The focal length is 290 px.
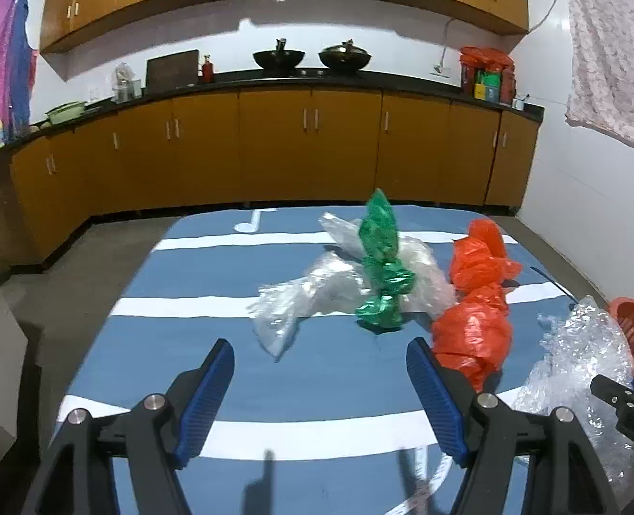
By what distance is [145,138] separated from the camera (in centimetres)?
136.7

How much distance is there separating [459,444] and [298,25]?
222.0 centimetres

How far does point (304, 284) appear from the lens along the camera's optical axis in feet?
0.85

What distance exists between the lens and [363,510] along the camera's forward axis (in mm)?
119

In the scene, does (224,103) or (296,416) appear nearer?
(296,416)

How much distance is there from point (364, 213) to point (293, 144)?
119.1cm

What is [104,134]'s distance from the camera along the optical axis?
1301 millimetres

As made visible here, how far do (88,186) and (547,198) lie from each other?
3.04 meters

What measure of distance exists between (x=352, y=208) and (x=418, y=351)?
1.288 ft

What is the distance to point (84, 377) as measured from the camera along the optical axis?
0.580 feet

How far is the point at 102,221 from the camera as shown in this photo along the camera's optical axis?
167.4 centimetres

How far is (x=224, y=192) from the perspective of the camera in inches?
63.31

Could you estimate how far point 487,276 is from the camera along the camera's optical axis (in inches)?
9.42

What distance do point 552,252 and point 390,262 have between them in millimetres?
1847

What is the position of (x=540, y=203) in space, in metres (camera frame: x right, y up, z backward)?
(1.528, 0.394, -1.552)

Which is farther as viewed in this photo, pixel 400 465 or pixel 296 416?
pixel 296 416

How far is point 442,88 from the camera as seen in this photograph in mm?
1813

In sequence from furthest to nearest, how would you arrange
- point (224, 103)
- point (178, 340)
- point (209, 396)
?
point (224, 103) > point (178, 340) > point (209, 396)

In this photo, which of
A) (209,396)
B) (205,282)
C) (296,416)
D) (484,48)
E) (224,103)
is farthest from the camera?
(484,48)

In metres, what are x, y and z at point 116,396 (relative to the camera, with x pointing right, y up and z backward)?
(-0.158, -0.106, -0.169)

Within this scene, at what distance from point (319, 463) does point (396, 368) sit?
98mm

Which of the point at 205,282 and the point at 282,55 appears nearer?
the point at 205,282

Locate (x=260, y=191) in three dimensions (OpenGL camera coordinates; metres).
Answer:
(-0.325, 0.380, -1.628)
